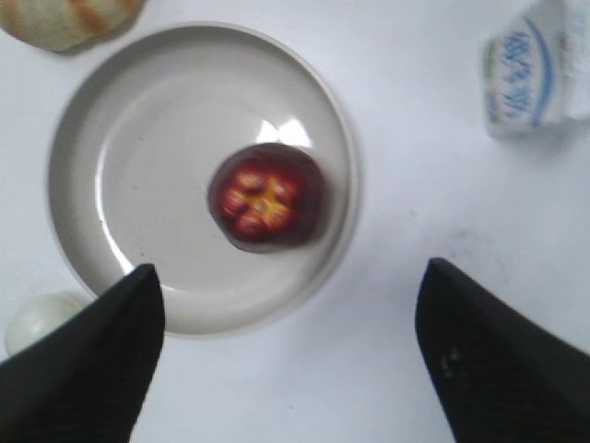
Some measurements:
For the part of the plate at (120, 185) to be deleted by the crop, which half of the frame should be trimmed off, right or left?
(A) left
(B) right

(A) left

Which direction of camera yaw, right or left, would take the plate at (120, 185) farther from the middle of the image?
(A) right
(B) left

(A) right

